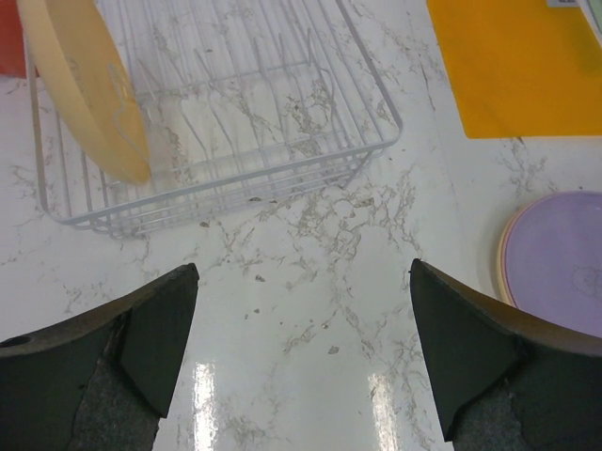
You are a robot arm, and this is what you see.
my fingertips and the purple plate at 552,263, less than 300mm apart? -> No.
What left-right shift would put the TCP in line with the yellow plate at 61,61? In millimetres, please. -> Left by 157mm.
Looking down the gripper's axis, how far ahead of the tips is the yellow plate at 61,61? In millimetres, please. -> ~154mm.
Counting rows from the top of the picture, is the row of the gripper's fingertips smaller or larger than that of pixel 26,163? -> Larger.
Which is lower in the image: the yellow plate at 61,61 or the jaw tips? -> The jaw tips.
